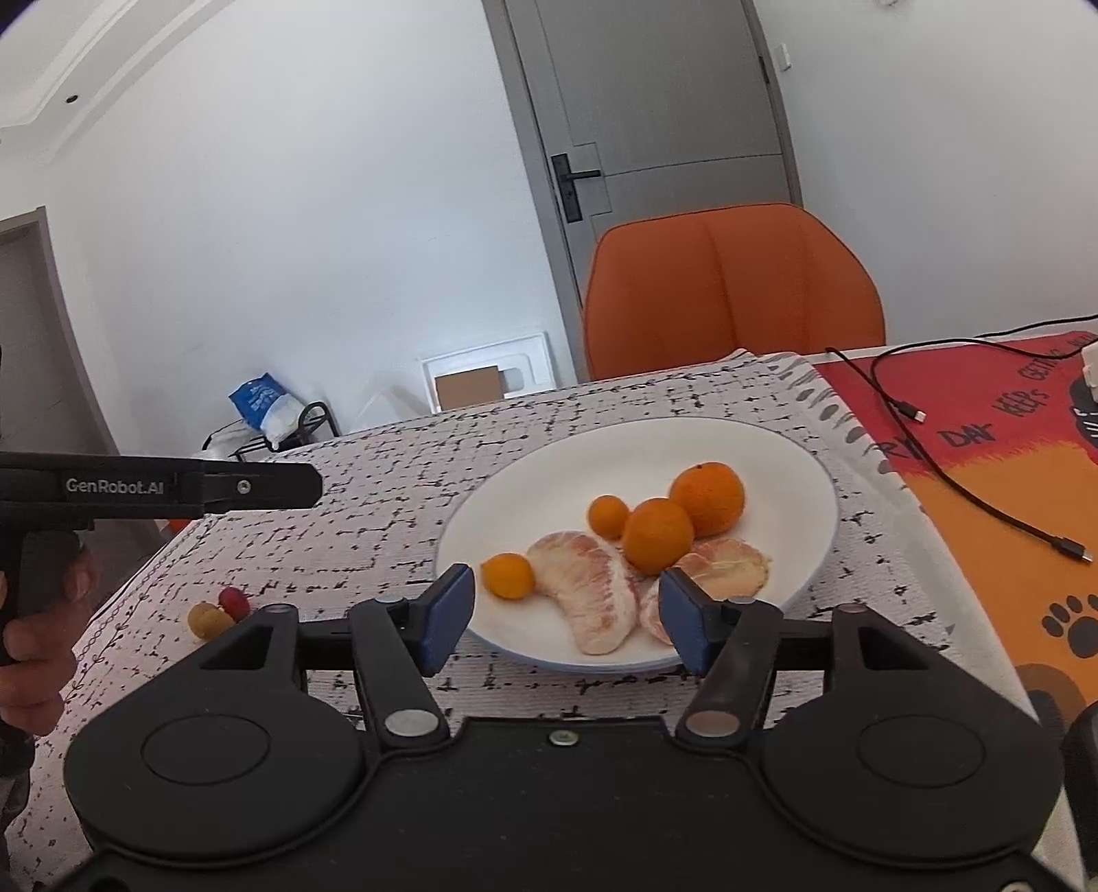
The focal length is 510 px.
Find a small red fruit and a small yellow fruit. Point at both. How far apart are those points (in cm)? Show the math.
Small red fruit: pixel (234, 602), depth ≈ 29.2 cm
Small yellow fruit: pixel (508, 574), depth ≈ 24.4 cm
Difference across the image ≈ 20.7 cm
Depth difference = 29.2 − 24.4 = 4.8 cm
Distance = √(difference across the image² + depth difference²) = √(20.7² + 4.8²) = 21.2 cm
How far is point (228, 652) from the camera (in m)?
0.068
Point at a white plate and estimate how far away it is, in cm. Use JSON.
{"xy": [543, 493], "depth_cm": 32.1}
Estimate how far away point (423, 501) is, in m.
0.387
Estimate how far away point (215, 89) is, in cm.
131.6
